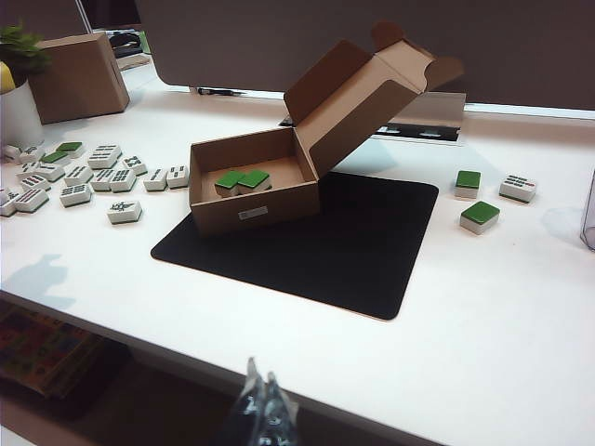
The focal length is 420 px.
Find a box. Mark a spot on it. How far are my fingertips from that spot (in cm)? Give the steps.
Where the fingertips would meet: pixel (263, 386), depth ~ 9.6 cm
Box: pixel (354, 90), depth ~ 69.4 cm
Forward = object depth - fingertip depth = 69.4 - 9.6 = 59.8 cm
Right of the fingertips ~ 9.4 cm
Down from the fingertips ~ -25.2 cm
Straight-line distance = sqrt(forward**2 + right**2 + down**2) = sqrt(59.8**2 + 9.4**2 + (-25.2)**2) = 65.6 cm
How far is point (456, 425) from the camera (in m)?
0.38
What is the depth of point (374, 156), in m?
0.78
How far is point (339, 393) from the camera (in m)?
0.42
